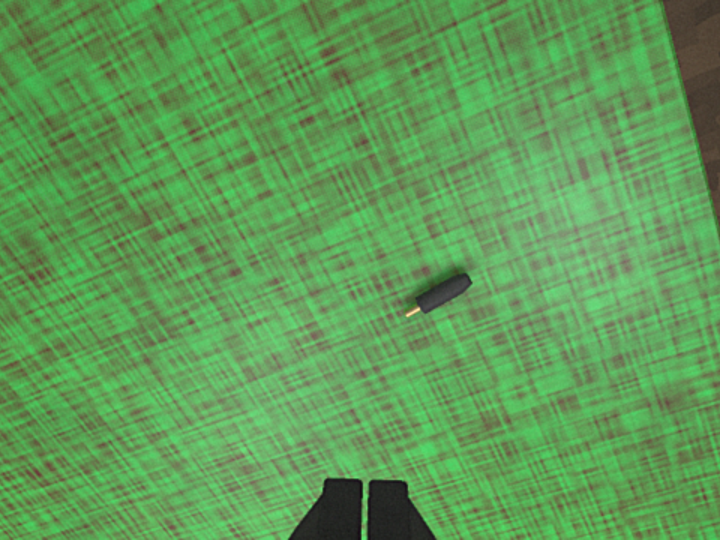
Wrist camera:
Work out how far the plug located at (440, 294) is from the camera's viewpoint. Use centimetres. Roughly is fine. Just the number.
39
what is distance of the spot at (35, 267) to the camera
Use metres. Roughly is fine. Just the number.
0.41
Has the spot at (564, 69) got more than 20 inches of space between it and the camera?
no
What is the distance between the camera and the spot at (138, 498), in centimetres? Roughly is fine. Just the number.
50
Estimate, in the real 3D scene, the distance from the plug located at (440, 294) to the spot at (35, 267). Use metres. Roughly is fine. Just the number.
0.24
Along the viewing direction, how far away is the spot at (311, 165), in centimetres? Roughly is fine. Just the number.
37
